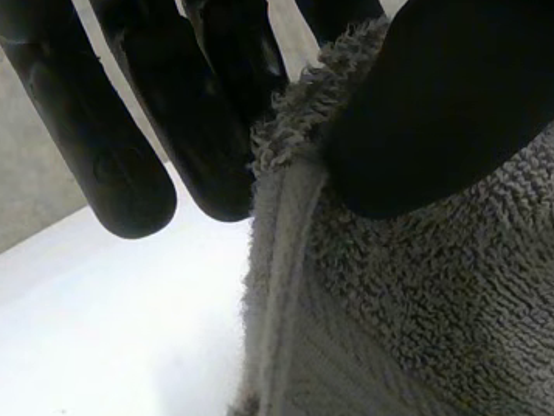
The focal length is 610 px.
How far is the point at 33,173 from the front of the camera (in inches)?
24.54

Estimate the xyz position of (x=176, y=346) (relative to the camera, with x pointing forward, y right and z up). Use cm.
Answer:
(30.4, -5.0, -6.9)

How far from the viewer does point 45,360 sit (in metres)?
0.356

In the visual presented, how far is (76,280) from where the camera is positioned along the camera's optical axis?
452mm

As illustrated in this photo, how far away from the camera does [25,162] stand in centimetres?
61.8

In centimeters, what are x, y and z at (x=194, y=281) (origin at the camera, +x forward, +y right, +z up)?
(35.8, -4.8, -4.3)

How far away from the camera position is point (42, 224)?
0.637 meters

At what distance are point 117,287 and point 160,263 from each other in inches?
1.28

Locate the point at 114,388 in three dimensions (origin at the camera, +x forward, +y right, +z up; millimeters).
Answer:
(294, -79, -88)

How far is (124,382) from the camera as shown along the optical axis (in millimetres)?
296

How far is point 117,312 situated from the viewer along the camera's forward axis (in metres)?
0.369

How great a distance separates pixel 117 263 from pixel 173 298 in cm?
10.6

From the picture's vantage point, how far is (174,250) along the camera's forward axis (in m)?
0.413

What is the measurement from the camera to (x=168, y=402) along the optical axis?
10.44 inches
